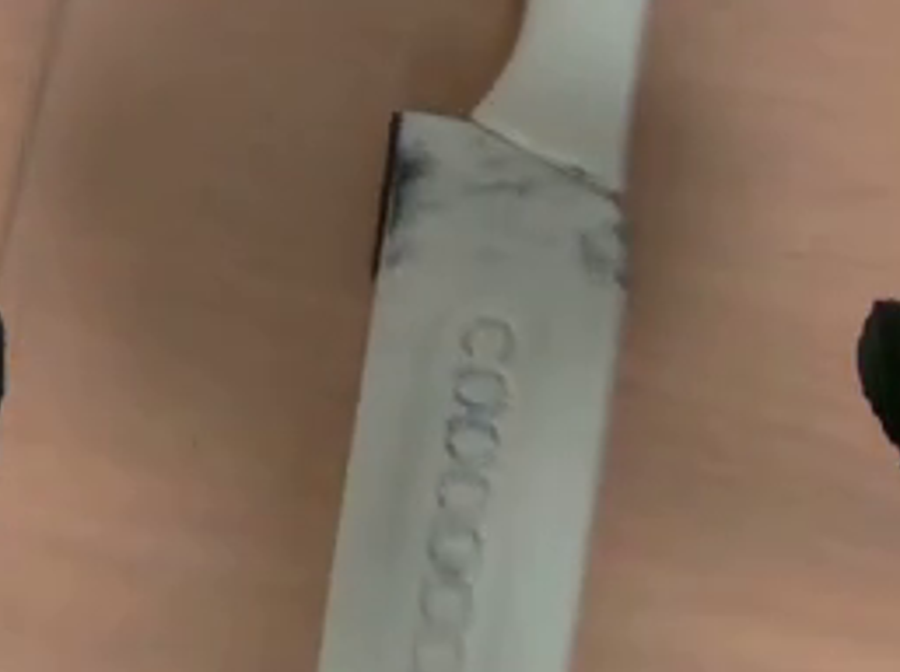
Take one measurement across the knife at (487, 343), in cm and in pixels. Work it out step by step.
Actual size ≈ 4.4 cm
Edges: (373, 328), (615, 361)
Size in the image = √((615 − 373)² + (361 − 328)²) = 244 px
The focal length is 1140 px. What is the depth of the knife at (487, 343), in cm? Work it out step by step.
Distance from the camera = focal length × actual size / size in the image = 1140 × 4.4 / 244 = 20.6 cm
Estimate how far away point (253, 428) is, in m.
0.206
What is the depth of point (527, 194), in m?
0.203
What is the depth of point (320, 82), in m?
0.224
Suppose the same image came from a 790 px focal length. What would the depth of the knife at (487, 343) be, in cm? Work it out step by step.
Distance from the camera = focal length × actual size / size in the image = 790 × 4.4 / 244 = 14.2 cm
